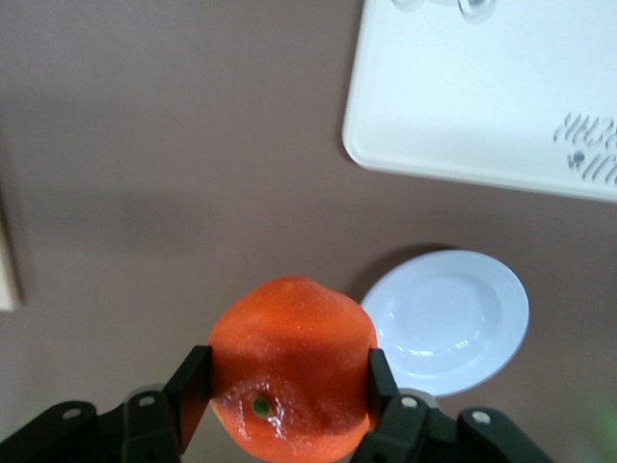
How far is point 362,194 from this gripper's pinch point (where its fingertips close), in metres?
0.29

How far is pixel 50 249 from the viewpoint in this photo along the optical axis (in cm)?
43.6

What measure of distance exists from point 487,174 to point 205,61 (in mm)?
320

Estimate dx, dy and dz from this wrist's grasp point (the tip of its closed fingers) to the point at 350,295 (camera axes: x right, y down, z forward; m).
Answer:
(0.060, 0.015, 0.315)

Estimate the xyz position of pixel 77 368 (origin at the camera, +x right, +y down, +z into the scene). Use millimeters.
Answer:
(-321, 183, 508)

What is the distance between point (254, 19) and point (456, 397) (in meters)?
0.56

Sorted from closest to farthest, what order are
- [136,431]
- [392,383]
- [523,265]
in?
[136,431], [392,383], [523,265]

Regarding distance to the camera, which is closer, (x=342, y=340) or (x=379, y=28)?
(x=342, y=340)

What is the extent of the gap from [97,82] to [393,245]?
363 mm

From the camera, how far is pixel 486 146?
0.40 metres

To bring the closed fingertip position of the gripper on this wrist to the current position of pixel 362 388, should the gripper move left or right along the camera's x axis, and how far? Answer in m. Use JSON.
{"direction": "right", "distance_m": 0.030}

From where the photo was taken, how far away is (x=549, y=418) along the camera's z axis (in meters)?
0.58

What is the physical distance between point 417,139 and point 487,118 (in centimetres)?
7.5

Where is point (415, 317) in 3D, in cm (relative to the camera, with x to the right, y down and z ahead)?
(13.5, 10.7, 48.7)

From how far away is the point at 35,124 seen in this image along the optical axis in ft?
1.25

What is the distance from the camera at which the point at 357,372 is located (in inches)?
5.52

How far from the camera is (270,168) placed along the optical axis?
1.344ft

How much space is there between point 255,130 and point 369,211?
156 mm

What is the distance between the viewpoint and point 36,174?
0.40m

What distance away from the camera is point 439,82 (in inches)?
14.73

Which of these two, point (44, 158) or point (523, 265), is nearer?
point (44, 158)

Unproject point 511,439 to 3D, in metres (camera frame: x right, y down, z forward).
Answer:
(0.052, 0.053, 0.096)

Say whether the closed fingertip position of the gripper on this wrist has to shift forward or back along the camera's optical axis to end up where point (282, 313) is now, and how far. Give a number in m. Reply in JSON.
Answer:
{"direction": "back", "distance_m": 0.020}

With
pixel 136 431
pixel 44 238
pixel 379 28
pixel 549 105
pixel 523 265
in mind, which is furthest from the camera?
pixel 523 265

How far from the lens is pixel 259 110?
1.264 ft

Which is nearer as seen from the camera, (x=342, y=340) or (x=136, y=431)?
(x=136, y=431)

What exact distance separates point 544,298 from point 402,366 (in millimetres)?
207
